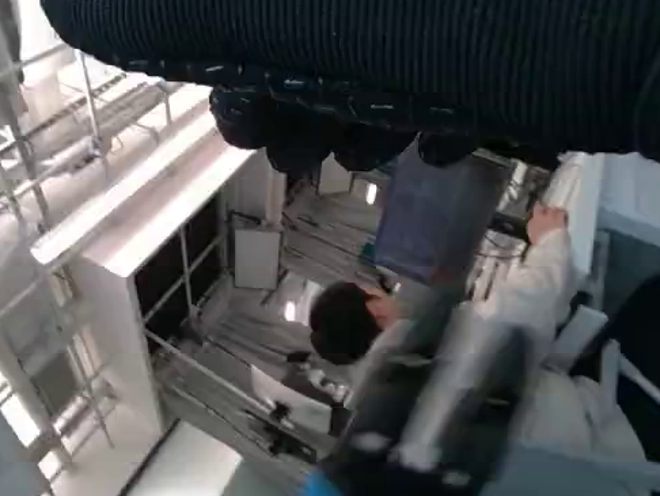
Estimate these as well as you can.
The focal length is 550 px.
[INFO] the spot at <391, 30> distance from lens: 0.068m.
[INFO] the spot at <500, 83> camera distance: 0.066m.
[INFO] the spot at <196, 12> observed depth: 0.076m.
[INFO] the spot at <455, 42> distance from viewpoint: 0.066m.
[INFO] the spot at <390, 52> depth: 0.069m.
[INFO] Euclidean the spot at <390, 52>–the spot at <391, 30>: 0.003m.
